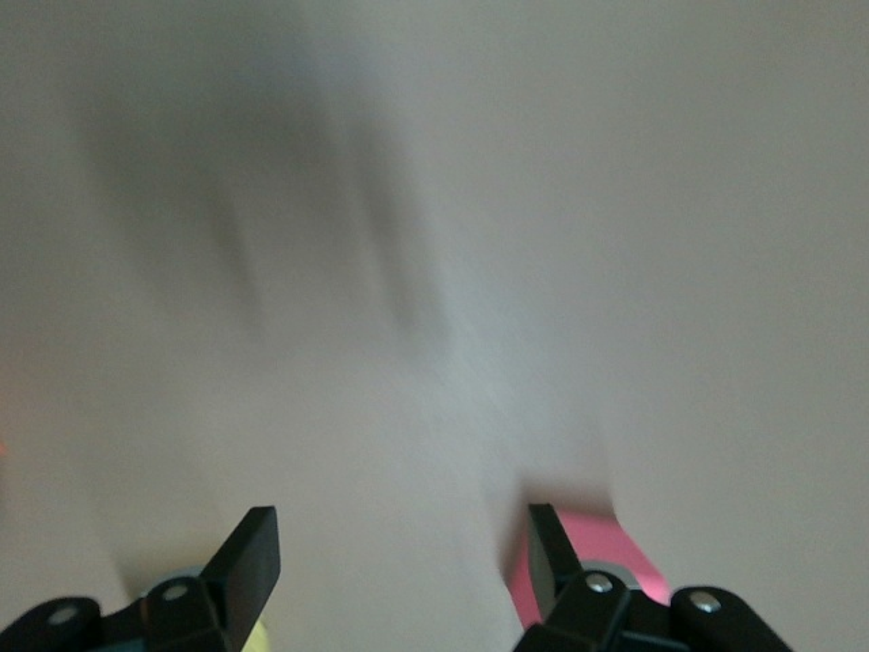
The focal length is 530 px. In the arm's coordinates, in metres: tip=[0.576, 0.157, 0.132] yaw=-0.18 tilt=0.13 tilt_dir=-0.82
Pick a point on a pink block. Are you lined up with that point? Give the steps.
Pink block: pixel (599, 539)
Going straight down, the gripper lands at: (390, 388)
Offset right in the image ≈ 0.117 m
Offset up in the image ≈ -0.088 m
Image right, in the arm's axes = (cos(yaw), sin(yaw)) = (cos(-0.18), sin(-0.18)) = (0.984, -0.179)
Image up, in the arm's axes = (-sin(yaw), cos(yaw)) = (0.179, 0.984)
Move = offset right × image right + offset up × image up = 0.117 × (0.984, -0.179) + (-0.088) × (0.179, 0.984) = (0.099, -0.108) m
Target = tip + move = (0.576, 0.157) + (0.099, -0.108) = (0.675, 0.049) m
Length of the move = √(0.099² + (-0.108)²) = 0.147 m
Lined up (within 0.02 m)? 0.147 ≥ 0.02, so no
